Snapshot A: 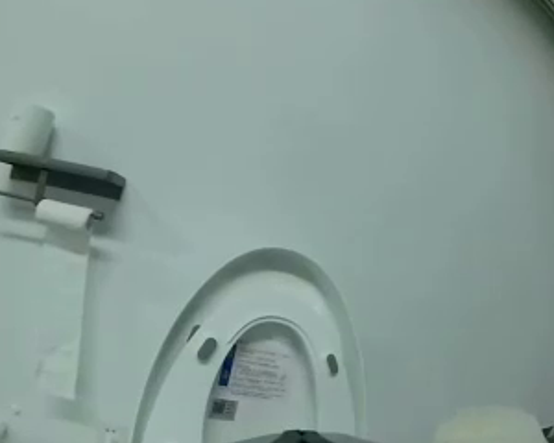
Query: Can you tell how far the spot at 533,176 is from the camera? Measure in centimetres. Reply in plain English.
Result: The camera is 89.6 cm from the spot at 533,176.
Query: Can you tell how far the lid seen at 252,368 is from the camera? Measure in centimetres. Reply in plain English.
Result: Depth: 45.1 cm.
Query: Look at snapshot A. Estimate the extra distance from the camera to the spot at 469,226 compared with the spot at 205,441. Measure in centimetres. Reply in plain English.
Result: I'd say 40.7 cm.
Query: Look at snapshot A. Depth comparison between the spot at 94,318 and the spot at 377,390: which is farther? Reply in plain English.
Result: That's the spot at 377,390.
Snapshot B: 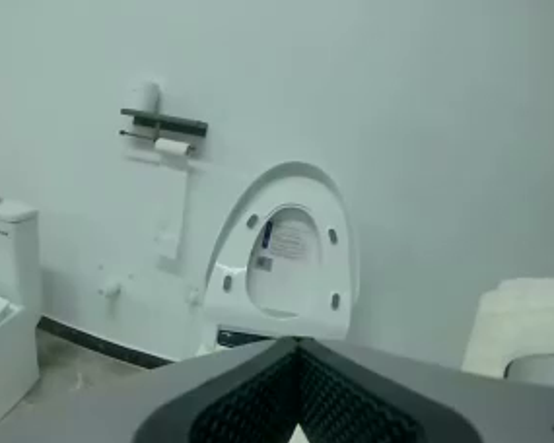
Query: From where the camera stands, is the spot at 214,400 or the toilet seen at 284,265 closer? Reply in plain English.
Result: The spot at 214,400.
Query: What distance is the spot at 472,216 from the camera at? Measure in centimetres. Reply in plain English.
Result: It's about 96.1 cm away.
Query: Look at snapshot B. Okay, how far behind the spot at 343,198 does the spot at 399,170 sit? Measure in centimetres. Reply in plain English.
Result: Around 12.5 cm, I think.
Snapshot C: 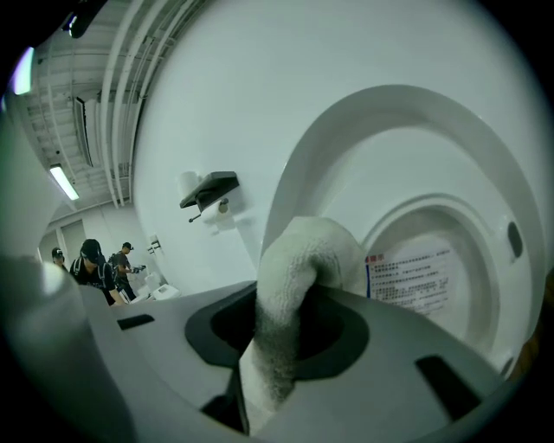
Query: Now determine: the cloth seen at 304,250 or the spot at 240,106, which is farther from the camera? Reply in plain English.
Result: The spot at 240,106 is deeper.
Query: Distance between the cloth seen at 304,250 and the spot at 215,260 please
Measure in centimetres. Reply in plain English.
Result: Roughly 66.5 cm.
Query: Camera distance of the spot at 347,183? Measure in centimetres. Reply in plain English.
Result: Estimated at 13.9 cm.
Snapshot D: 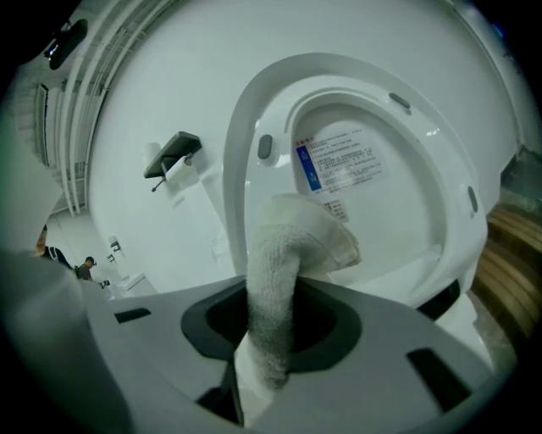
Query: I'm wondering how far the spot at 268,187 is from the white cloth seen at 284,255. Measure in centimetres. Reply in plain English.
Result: ~10.0 cm
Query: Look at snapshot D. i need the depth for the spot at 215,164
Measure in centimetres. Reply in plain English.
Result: I'd estimate 41.3 cm.
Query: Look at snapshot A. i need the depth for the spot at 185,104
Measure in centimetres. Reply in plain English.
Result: Around 62.0 cm.
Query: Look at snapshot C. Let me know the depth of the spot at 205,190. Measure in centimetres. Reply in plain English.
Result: The depth is 40.4 cm.
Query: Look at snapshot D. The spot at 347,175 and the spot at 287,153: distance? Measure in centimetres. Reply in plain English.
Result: About 10.9 cm.
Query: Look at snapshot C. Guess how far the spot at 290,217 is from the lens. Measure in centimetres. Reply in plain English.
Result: I'd estimate 14.7 cm.
